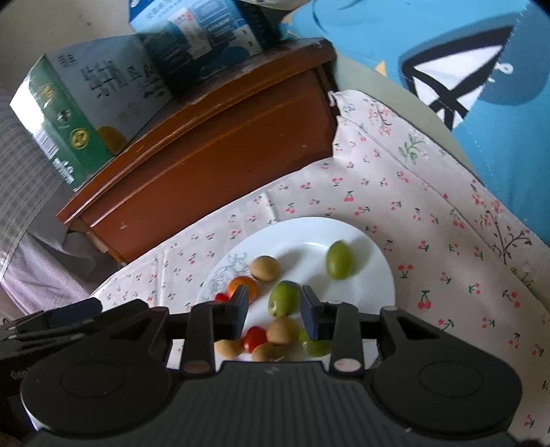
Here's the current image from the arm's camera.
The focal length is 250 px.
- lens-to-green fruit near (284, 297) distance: 21.9 cm.
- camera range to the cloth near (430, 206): 20.3 cm.
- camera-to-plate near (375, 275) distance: 20.8 cm.
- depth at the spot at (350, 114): 28.5 cm.
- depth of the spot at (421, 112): 15.7 cm.
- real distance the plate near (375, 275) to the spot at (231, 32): 47.3 cm.
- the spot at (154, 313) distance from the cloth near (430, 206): 22.9 cm.
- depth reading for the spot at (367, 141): 27.0 cm.
